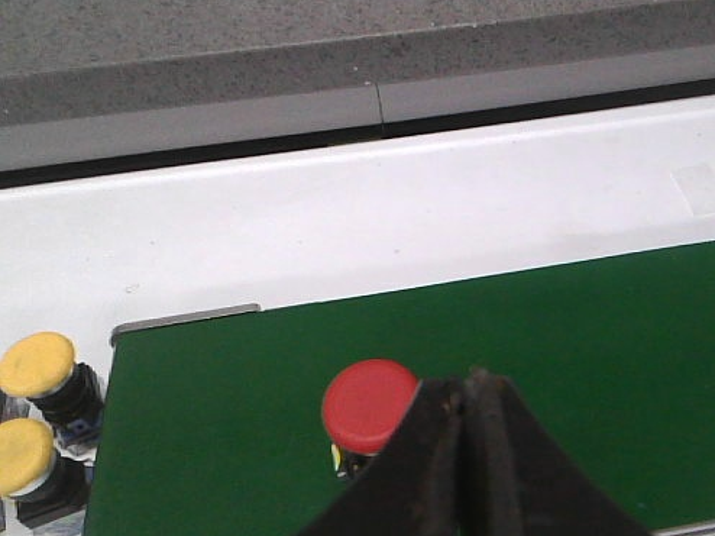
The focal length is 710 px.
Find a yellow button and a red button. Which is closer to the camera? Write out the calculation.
Yellow button: at (35, 365), depth ≈ 36.3 cm
Red button: at (366, 402), depth ≈ 28.0 cm
Depths: 28.0 < 36.3
Answer: red button
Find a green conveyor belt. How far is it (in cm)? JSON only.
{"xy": [714, 377], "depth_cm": 34.8}
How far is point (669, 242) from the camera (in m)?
0.49
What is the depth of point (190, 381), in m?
0.36
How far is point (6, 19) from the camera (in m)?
0.52
